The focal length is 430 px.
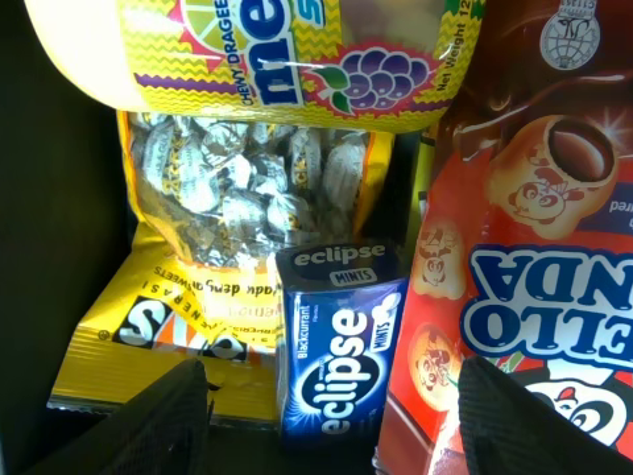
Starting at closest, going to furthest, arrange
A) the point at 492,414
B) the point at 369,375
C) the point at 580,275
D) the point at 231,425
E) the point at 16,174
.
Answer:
1. the point at 492,414
2. the point at 580,275
3. the point at 16,174
4. the point at 369,375
5. the point at 231,425

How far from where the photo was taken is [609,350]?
95mm

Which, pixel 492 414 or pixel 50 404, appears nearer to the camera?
pixel 492 414

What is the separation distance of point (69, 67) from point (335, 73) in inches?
2.30

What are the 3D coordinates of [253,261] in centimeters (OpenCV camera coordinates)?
(-2.1, 0.8, 14.6)

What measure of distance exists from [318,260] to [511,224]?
0.057 m

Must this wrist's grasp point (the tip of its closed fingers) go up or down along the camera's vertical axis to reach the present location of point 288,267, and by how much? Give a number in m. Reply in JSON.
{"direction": "up", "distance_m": 0.026}

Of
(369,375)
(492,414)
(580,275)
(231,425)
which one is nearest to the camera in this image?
(492,414)

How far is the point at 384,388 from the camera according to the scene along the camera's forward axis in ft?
0.466

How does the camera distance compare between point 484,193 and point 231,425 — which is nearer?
point 484,193

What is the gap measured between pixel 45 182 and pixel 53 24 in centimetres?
5.6

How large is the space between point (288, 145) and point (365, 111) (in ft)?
0.139

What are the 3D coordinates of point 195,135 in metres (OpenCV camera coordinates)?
(-0.038, -0.032, 0.136)

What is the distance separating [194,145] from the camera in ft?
0.450

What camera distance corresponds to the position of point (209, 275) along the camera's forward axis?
0.150 meters

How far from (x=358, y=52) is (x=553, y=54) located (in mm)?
39

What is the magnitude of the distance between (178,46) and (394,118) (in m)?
0.049

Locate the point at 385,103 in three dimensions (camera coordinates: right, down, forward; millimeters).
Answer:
(16, -30, 95)

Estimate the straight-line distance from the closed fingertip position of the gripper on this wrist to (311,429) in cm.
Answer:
6.2

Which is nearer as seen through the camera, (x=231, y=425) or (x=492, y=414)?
(x=492, y=414)

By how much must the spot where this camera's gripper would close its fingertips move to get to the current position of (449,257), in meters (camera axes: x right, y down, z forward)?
(0.030, -0.029, 0.009)

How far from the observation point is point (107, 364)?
0.497 ft

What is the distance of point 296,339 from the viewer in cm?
12.6

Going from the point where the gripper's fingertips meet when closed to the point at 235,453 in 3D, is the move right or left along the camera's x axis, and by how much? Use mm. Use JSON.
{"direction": "left", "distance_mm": 31}

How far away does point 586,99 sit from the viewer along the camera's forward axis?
85mm

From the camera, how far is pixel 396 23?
0.275 feet

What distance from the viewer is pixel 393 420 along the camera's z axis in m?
0.126
